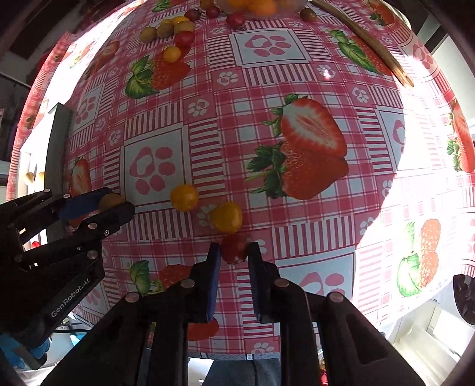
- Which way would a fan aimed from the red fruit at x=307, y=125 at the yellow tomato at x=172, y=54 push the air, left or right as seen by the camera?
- Left.
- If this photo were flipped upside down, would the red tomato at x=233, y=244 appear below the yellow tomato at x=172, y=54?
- No.
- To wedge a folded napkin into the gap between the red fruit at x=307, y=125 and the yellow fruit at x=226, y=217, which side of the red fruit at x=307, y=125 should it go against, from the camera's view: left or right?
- Left.
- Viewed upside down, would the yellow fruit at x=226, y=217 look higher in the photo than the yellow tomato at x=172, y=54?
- Yes.
